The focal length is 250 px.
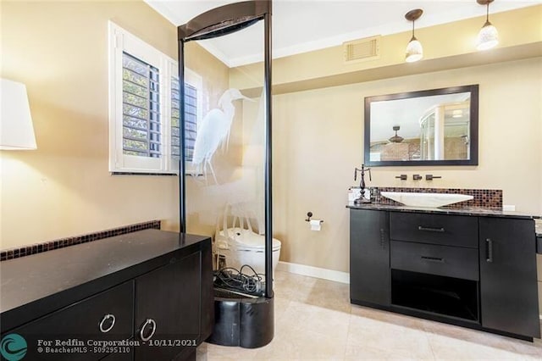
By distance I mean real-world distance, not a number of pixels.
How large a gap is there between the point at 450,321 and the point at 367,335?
68 cm

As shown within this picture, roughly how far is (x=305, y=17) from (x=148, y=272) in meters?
2.20

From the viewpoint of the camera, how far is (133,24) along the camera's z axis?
5.68 ft

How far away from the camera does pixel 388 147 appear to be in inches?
97.2

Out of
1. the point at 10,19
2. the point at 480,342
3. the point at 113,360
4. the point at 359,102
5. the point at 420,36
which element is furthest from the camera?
the point at 359,102

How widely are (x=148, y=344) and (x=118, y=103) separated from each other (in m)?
1.41

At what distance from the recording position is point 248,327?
1.62 m

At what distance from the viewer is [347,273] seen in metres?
2.69

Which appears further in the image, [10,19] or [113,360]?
[10,19]

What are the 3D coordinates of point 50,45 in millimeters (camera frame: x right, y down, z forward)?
(-1154, -706, 1293)

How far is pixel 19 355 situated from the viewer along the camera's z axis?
72cm

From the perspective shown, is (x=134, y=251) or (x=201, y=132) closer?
(x=134, y=251)

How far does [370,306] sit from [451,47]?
2231 mm

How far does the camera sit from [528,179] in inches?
80.4

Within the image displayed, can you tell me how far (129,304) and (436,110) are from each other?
273 centimetres

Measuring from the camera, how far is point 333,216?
275cm

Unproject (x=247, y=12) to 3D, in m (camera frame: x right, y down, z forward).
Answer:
(-0.15, -1.10, 1.62)

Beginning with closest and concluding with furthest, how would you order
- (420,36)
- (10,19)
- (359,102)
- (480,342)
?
(10,19) < (480,342) < (420,36) < (359,102)

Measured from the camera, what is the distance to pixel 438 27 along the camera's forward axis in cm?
202

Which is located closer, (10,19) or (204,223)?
(10,19)

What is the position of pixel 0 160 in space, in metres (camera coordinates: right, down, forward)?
(-1.23, -0.09, 1.13)

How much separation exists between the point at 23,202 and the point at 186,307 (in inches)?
37.8

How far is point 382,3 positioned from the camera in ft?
6.25
